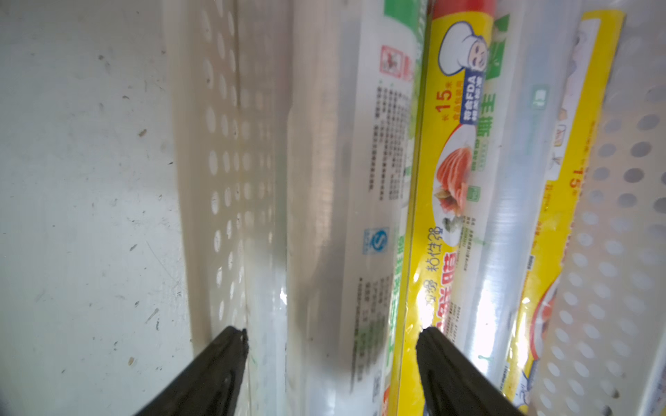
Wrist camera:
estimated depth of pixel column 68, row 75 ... 13.2 centimetres
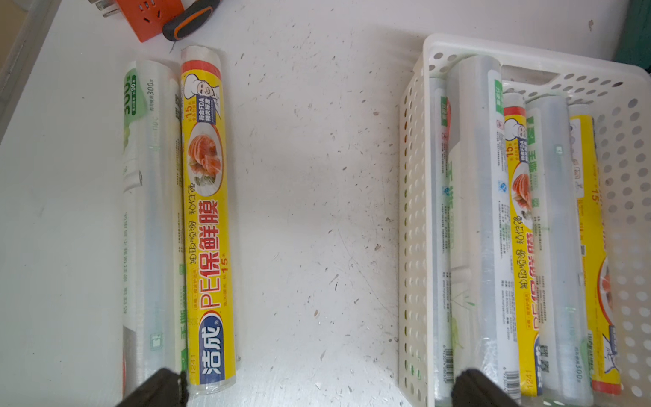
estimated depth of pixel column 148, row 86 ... 26.8 centimetres
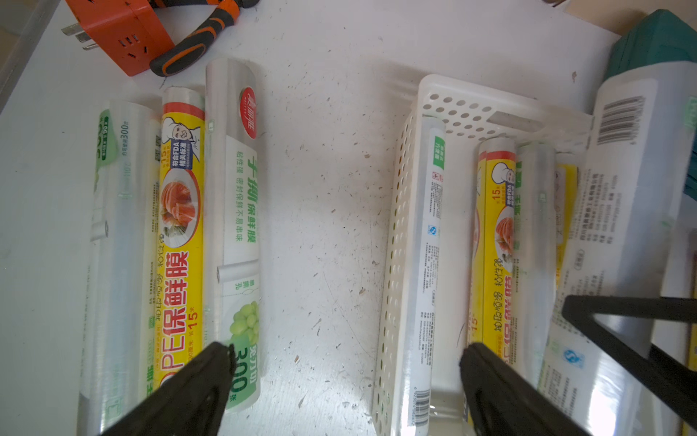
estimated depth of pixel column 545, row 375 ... 17.7 centimetres
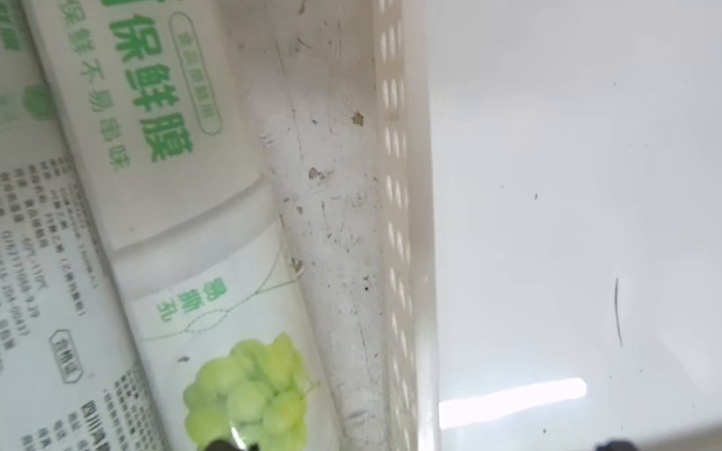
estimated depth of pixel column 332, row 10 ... 20.4 centimetres
